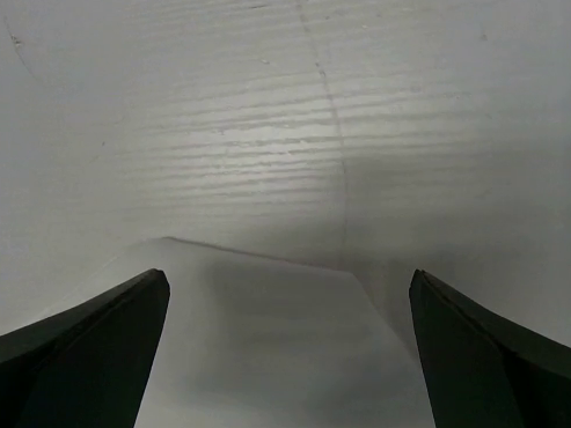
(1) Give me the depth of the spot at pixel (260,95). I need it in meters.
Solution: 0.182 meters.
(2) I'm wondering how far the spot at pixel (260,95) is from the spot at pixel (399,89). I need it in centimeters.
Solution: They're about 5.4 centimeters apart.
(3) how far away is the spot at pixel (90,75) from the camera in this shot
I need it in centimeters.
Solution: The camera is 19.2 centimeters from the spot at pixel (90,75).
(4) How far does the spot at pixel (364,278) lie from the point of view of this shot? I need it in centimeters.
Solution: 18.3 centimeters or so.
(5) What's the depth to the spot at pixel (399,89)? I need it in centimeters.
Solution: 17.4 centimeters or so.
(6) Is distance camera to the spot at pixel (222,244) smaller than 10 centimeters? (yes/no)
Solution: No
